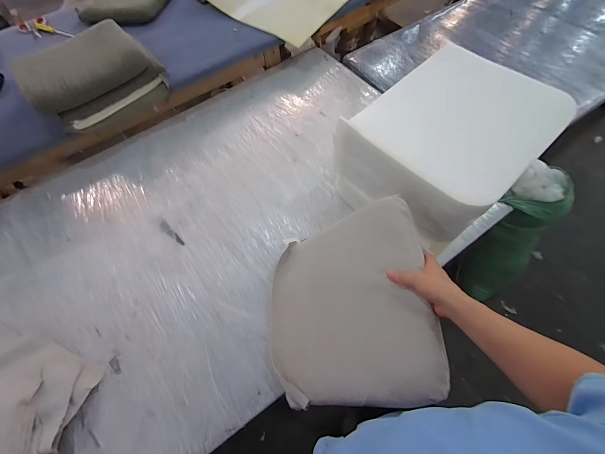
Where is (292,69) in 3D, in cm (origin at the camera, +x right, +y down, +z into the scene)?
(-4.8, -76.6, 138.7)

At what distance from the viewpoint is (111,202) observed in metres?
1.098

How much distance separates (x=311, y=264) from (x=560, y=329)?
1344 millimetres

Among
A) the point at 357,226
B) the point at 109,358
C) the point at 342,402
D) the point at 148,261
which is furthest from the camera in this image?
the point at 148,261

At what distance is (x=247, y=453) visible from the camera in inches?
48.14

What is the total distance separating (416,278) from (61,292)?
1.113 m

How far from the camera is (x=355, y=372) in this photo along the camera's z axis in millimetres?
625

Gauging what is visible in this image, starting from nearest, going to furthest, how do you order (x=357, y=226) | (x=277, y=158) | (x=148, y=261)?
(x=357, y=226) < (x=148, y=261) < (x=277, y=158)

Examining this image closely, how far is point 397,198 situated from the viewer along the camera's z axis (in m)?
0.656

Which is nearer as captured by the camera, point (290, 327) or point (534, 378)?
point (534, 378)

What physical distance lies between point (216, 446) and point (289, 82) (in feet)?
4.614

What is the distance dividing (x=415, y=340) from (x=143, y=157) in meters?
1.195

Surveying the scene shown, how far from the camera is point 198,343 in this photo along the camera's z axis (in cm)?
83.9

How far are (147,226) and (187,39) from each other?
3.353 feet

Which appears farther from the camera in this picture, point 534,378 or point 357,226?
point 357,226

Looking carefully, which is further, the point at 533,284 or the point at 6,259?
the point at 533,284

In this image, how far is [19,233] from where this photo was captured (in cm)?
105.0

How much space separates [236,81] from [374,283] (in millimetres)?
1221

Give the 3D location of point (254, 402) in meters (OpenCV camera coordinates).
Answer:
(-0.131, 0.476, 0.773)

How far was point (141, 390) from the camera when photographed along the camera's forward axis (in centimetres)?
79.5

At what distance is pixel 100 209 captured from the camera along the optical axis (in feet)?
3.562

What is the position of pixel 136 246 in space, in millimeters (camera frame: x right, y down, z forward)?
(-580, 69, 995)

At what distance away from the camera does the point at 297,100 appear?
130.6 centimetres
